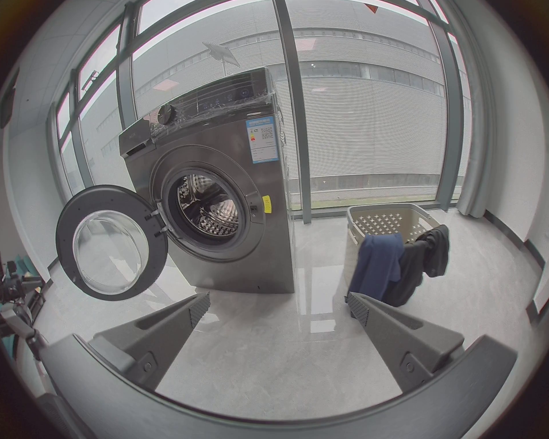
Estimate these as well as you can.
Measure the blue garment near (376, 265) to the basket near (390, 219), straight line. In the real scene, the blue garment near (376, 265) and the basket near (390, 219) are separated by 36.7 cm, point to point.
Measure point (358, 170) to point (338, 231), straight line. In the real scene, point (358, 170) and point (338, 231) are separated by 54.1 cm, point to point.
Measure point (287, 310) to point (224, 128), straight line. In the real scene, point (287, 310) and point (224, 128) are separated by 71.8 cm, point to point.
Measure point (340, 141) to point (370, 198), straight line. In the real scene, point (340, 141) and point (370, 198) are separated by 58.2 cm, point to point.
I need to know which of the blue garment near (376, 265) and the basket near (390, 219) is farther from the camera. Of the blue garment near (376, 265) and the basket near (390, 219), the one sitting further away is the basket.
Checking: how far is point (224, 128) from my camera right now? The camera is separated from point (224, 128) by 33.2 cm.
